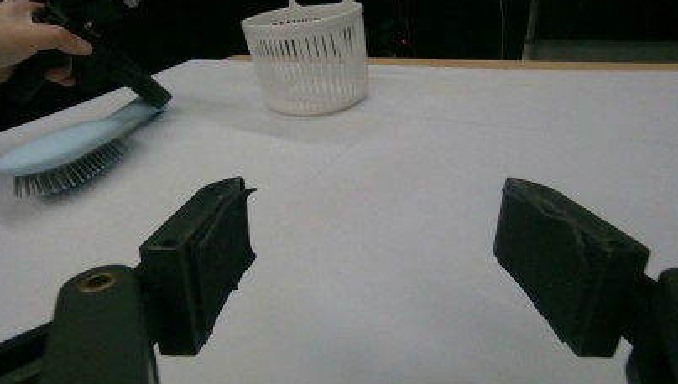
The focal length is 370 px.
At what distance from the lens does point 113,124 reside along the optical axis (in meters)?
0.36

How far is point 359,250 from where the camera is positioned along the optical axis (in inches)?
8.44

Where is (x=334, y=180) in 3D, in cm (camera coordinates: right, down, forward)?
(-0.3, -0.9, 28.0)

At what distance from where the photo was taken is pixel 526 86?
374mm

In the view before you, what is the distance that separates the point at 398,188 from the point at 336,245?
2.65 inches

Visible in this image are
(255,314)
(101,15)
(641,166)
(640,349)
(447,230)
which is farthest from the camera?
(101,15)

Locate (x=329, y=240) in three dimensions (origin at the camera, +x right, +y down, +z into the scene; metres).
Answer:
(-0.006, 0.030, 0.225)

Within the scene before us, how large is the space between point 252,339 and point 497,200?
0.550 ft

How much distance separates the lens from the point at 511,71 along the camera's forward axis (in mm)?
418

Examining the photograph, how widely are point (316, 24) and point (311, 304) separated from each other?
0.25m

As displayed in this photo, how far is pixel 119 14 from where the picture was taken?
371 mm

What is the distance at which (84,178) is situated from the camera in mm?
340

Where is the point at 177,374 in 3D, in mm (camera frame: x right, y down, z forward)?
(-74, 83, 166)

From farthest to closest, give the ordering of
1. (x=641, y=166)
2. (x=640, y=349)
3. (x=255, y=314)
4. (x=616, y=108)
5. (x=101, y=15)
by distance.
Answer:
(x=101, y=15), (x=616, y=108), (x=641, y=166), (x=255, y=314), (x=640, y=349)

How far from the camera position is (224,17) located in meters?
1.31

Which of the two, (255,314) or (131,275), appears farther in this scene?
(255,314)

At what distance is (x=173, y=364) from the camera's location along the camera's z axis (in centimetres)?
17.0

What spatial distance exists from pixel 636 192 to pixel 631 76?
210 millimetres

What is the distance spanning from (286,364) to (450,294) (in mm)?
85

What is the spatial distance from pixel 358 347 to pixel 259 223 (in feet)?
0.38

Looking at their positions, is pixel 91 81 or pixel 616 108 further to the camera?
pixel 91 81

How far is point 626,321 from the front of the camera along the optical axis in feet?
0.22

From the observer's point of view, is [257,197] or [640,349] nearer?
[640,349]
